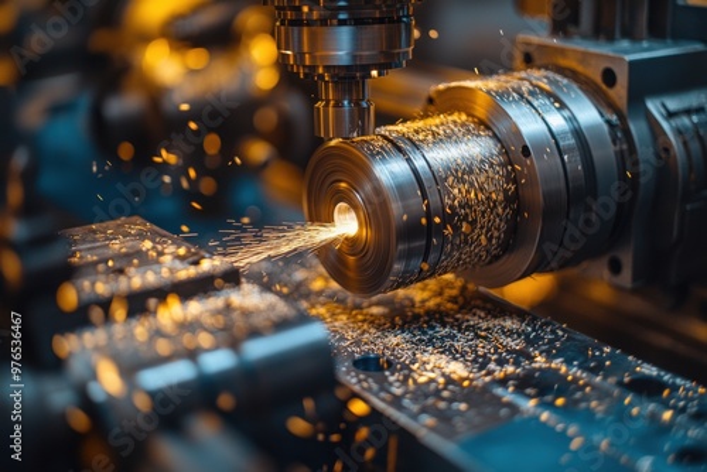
[request] depth of the spot at (236,6)
Report lengths in meters. Leave out the unit.
[reply] 1.53
[request] How far away does the rotating metal shaft near (471,187) sit from the point where this was shot? Report lengths in meters. Leave out the unit.
[reply] 1.15
[request] Need the closer of the spot at (361,99) and the spot at (108,204) to the camera.
[reply] spot at (361,99)
[request] Give the 3D distance separating the rotating metal shaft near (471,187) and the spot at (9,298). Report lengths in meters. Leave out the unit.
[reply] 0.39
